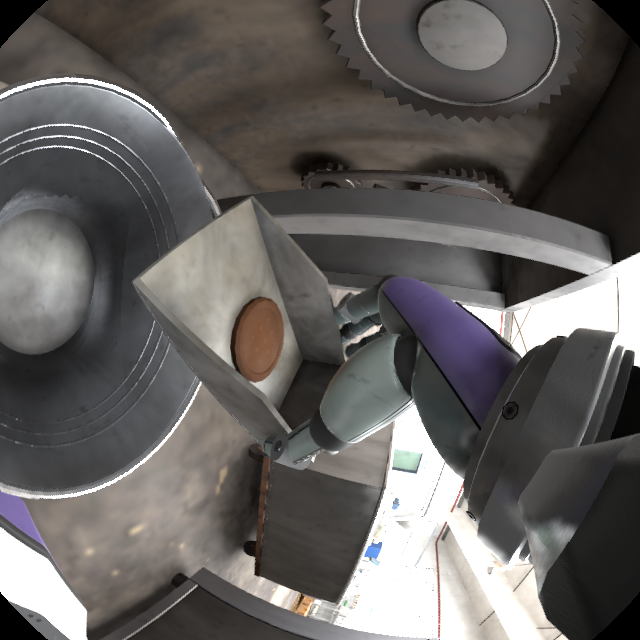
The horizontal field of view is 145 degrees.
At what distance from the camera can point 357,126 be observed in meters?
0.408

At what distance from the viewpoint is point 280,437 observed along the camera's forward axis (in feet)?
0.401

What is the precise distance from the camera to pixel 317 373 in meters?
0.215

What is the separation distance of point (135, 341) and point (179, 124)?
1.630ft

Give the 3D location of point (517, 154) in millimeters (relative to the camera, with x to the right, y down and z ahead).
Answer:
(411, -344, 331)

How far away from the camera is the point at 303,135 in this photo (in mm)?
460

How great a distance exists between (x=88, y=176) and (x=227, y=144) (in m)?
0.426

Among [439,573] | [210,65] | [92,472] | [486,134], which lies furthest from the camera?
[439,573]

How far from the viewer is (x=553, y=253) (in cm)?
24.6

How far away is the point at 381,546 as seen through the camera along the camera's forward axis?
7.066 metres

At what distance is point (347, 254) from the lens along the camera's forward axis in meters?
0.893

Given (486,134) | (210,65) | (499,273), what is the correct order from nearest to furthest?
(210,65), (486,134), (499,273)

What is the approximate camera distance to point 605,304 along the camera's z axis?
3447 millimetres

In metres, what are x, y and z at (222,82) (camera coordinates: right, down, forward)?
(-0.181, -0.441, 0.297)

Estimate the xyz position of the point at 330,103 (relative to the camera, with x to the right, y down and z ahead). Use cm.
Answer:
(2.0, -40.6, 35.3)

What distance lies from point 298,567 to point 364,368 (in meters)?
1.184

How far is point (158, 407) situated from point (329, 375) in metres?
0.184

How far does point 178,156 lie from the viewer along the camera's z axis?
0.582 ft

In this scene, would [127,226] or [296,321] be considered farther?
[127,226]

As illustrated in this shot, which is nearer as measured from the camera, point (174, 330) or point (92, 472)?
point (174, 330)

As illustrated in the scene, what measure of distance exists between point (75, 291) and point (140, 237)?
189 mm

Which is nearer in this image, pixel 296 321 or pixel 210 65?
pixel 296 321

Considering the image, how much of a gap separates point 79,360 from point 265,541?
3.270 ft
